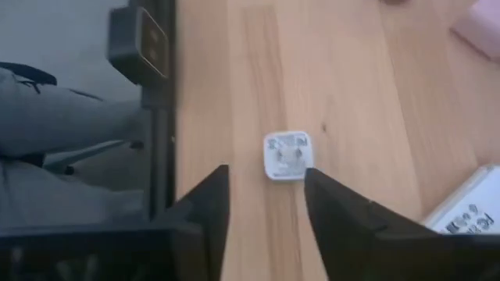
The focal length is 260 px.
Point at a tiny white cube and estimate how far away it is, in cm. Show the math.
Position in the image: (288, 154)
Opposite edges: (263, 156), (313, 156)
Apparent size = 313 - 263 = 50 px
Physical size ~ 3.3 cm
Distance = focal length * physical size / apparent size = 260 * 3.3 / 50 = 17.2 cm
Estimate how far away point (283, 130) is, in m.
0.21
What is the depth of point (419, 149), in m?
0.20
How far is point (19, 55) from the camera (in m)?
1.13
